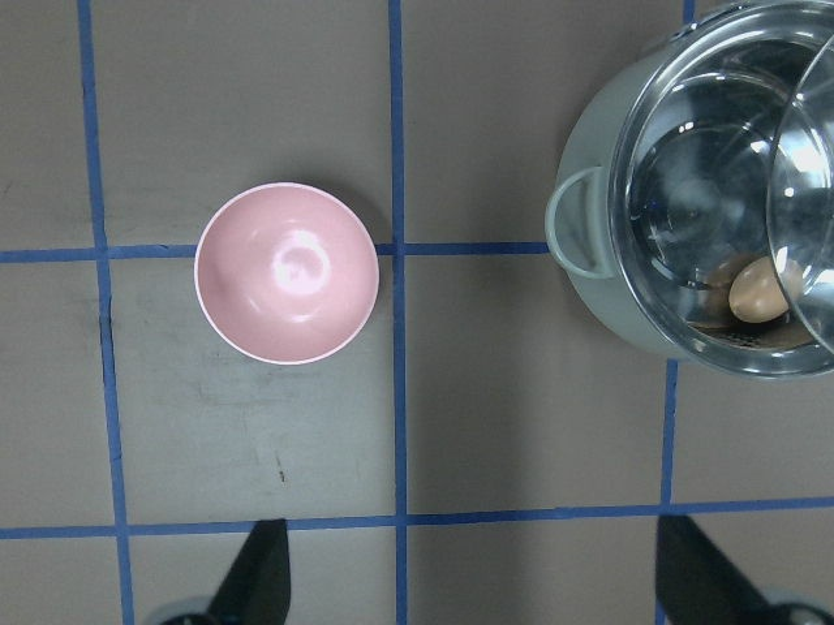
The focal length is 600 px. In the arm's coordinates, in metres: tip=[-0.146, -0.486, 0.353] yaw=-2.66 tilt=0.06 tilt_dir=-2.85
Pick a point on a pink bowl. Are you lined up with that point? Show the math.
Pink bowl: at (284, 263)
Spot straight below the gripper: (410, 333)
Error right in the picture ≈ -0.102 m
Error up in the picture ≈ 0.061 m
Picture right, in the arm's axes = (cos(yaw), sin(yaw)) = (cos(-2.66), sin(-2.66)) = (-0.886, -0.463)
Picture up, in the arm's axes = (-sin(yaw), cos(yaw)) = (0.463, -0.886)
Move = error right × picture right + error up × picture up = -0.102 × (-0.886, -0.463) + 0.061 × (0.463, -0.886) = (0.119, -0.007) m
Target = tip + move = (-0.146, -0.486) + (0.119, -0.007) = (-0.027, -0.493) m
Length of the move = √(0.119² + (-0.007)²) = 0.119 m
Lined up (within 0.02 m)? 0.119 ≥ 0.02, so no
